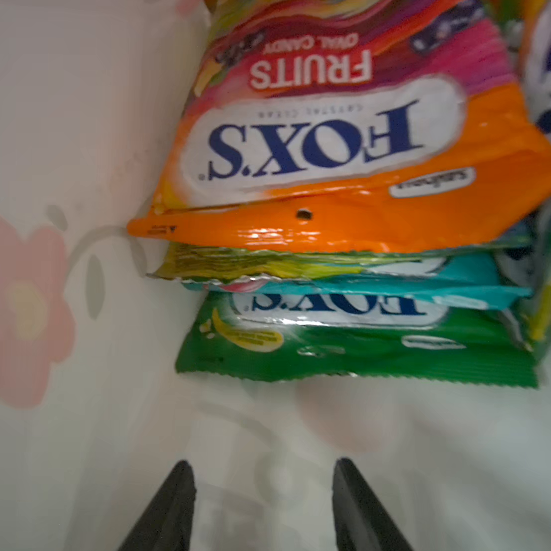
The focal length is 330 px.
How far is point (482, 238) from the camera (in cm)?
10.1
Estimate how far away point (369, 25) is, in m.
0.126
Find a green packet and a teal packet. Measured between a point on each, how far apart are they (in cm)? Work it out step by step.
Green packet: pixel (262, 337), depth: about 15.6 cm
Teal packet: pixel (461, 281), depth: about 12.1 cm
Offset across the image: about 7.6 cm
Depth offset = 15.6 - 12.1 = 3.5 cm
Distance = sqrt(offset across the image^2 + depth offset^2) = sqrt(7.6^2 + 3.5^2) = 8.4 cm
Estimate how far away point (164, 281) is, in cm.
16.5
